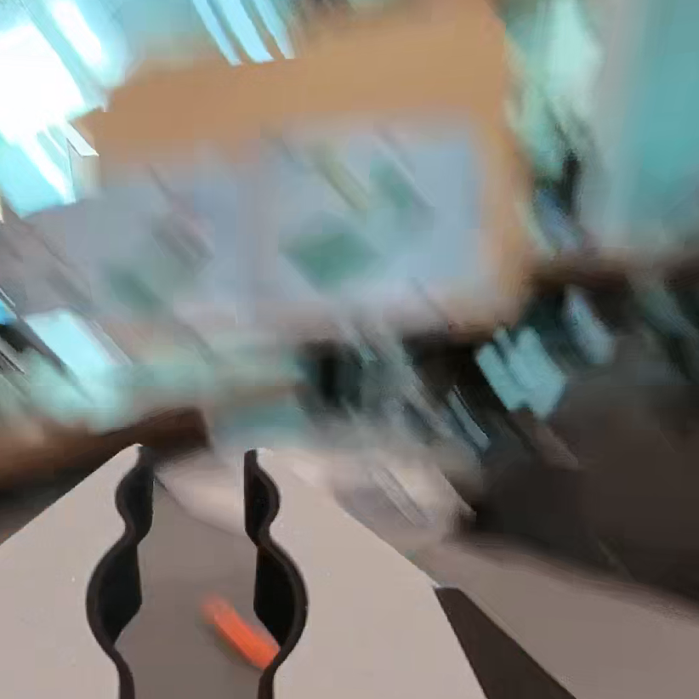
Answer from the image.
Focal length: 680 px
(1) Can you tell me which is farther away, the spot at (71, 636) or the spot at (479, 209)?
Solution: The spot at (479, 209), by depth.
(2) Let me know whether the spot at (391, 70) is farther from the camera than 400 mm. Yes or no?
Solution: yes
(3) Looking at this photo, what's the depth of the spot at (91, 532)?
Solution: Estimated at 96 mm.
